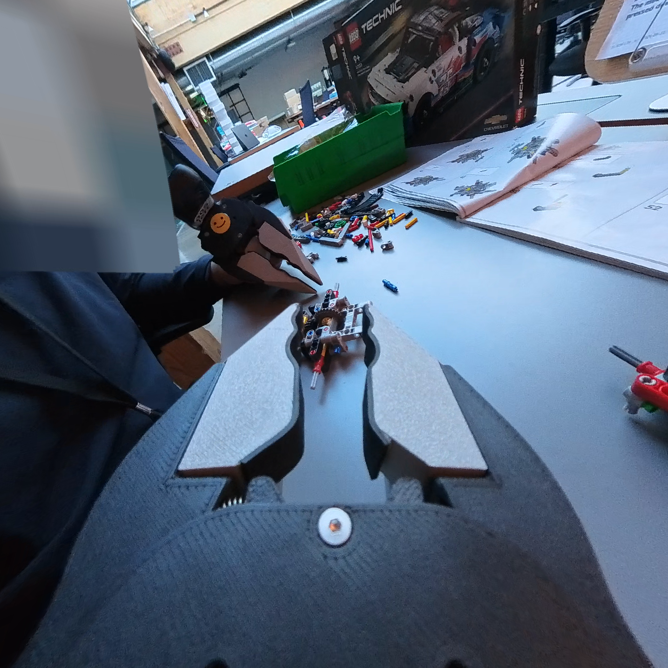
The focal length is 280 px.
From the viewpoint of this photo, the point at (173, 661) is 0.036 meters away.
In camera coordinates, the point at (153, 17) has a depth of 4.780 meters.
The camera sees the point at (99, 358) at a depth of 0.269 meters.
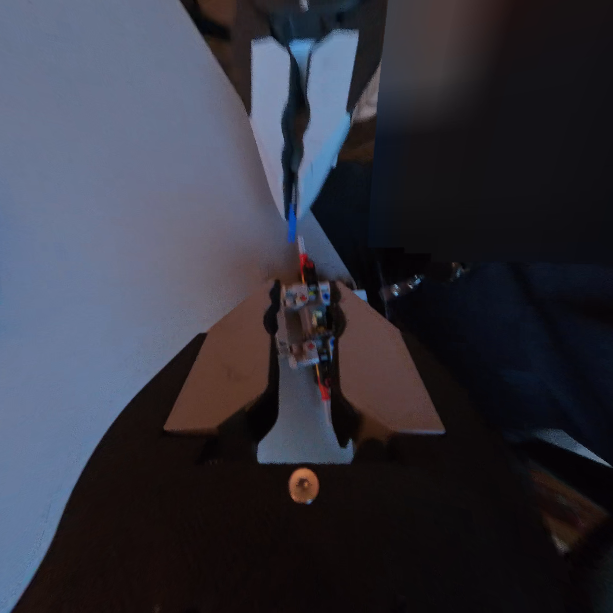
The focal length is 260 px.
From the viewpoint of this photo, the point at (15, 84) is 0.194 meters away.
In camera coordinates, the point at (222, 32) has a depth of 0.936 meters.
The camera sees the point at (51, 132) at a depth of 0.192 meters.
